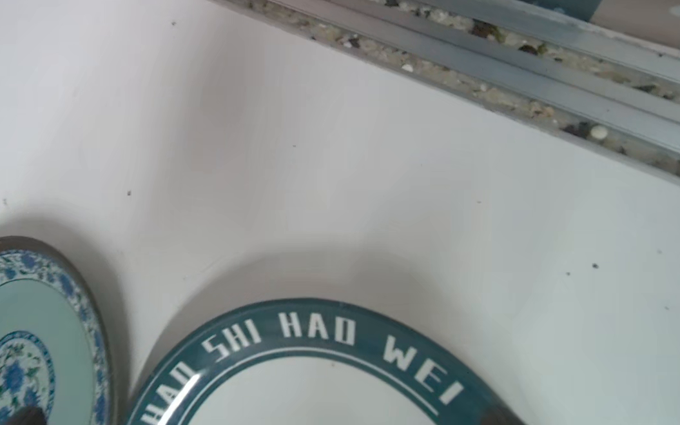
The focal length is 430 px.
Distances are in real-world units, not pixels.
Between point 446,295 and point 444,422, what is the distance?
1.63 inches

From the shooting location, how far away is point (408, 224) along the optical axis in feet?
0.614

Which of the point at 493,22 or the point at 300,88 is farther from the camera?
the point at 493,22

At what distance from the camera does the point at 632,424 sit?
0.166 m

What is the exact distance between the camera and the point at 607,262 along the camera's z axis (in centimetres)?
17.3

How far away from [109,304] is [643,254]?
22.5 cm

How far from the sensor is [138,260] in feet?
0.687

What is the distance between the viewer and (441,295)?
182mm

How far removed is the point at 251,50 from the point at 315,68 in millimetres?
36

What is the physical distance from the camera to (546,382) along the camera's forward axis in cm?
17.2

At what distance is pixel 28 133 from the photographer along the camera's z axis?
235mm

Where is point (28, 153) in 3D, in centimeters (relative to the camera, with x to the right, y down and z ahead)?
(-19.0, -3.3, 23.3)

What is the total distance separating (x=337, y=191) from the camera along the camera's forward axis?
194mm

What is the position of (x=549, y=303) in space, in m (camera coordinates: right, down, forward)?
(0.072, 0.030, 0.175)

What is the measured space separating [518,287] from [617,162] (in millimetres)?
55

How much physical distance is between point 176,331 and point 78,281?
5.4 cm

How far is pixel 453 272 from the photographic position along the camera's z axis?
182 millimetres

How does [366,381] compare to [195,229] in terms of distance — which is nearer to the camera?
[366,381]

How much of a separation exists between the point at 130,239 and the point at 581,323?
0.196 m

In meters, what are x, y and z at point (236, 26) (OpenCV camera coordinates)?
(-0.055, -0.091, 0.214)

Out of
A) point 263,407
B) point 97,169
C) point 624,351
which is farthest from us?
point 97,169

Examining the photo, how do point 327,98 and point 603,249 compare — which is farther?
point 327,98

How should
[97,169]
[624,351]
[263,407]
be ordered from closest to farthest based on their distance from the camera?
[624,351]
[263,407]
[97,169]
